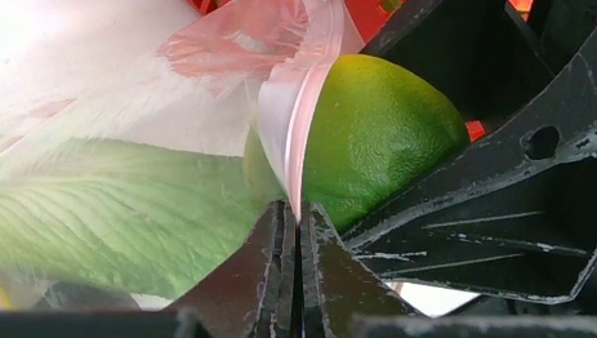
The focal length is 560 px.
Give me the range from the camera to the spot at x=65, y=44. Maybe 0.411 meters.
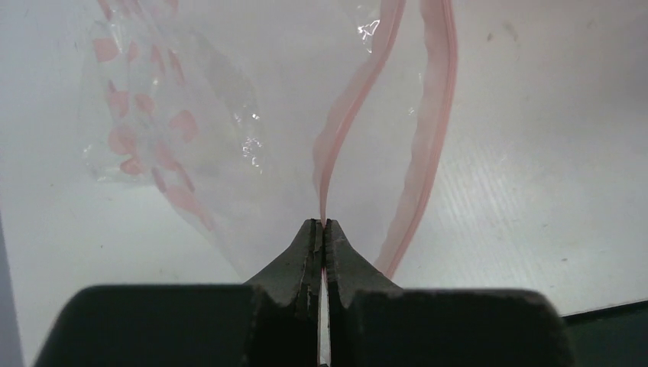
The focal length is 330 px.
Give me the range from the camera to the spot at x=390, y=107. Maybe 0.303 meters.
